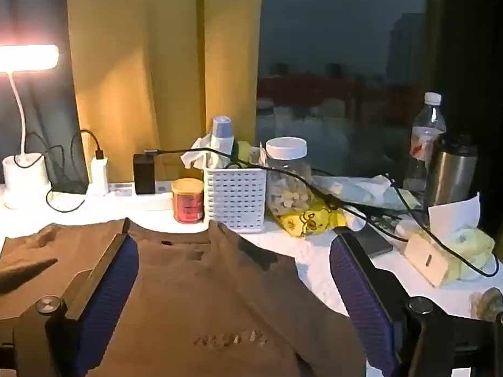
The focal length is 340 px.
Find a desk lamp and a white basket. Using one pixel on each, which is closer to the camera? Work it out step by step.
Desk lamp: at (27, 184), depth ≈ 56.1 cm
White basket: at (233, 191), depth ≈ 50.2 cm
Compare the depths: 50.2 < 56.1
Answer: white basket
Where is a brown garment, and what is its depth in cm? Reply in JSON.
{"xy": [227, 376], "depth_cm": 27.2}
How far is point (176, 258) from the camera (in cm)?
44.5
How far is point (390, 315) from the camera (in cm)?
6.8
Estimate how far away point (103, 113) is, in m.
0.560
